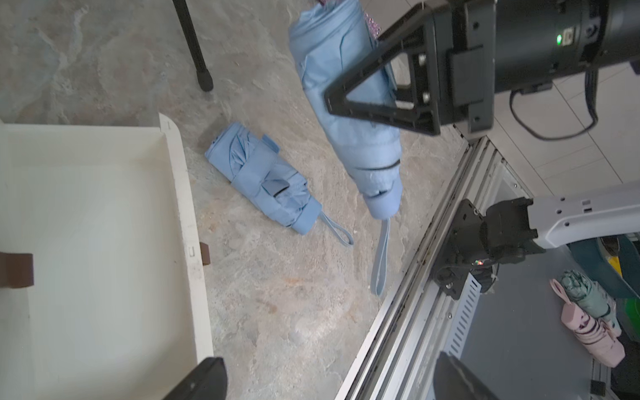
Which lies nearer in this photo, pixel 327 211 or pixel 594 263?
pixel 327 211

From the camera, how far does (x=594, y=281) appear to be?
0.70 metres

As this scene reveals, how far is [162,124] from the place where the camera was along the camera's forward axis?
29.1 centimetres

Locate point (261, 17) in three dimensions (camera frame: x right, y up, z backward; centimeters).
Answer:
(-9.6, 28.3, -47.7)

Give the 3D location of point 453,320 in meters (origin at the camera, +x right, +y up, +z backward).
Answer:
(0.235, -0.199, -0.480)

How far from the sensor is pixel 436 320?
46.4cm

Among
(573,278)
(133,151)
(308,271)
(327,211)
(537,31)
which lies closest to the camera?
(537,31)

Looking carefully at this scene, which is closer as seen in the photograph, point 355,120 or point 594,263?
point 355,120

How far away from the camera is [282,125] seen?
0.44 m

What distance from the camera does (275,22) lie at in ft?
1.60

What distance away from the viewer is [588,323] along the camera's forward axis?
23.49 inches

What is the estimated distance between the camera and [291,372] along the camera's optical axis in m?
0.35

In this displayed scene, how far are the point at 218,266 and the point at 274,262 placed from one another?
0.07 meters

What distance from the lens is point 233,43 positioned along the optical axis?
439 millimetres

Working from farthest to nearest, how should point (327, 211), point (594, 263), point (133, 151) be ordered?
1. point (594, 263)
2. point (327, 211)
3. point (133, 151)

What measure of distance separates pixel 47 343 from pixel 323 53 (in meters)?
0.34

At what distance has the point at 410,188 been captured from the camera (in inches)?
21.02

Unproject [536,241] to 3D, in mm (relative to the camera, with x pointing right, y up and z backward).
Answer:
(318, -57, -397)

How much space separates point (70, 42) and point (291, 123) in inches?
10.59

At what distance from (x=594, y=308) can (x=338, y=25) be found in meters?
0.81

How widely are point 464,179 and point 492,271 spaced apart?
188mm

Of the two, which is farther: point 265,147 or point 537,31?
point 265,147

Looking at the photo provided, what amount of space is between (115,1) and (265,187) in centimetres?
29.3
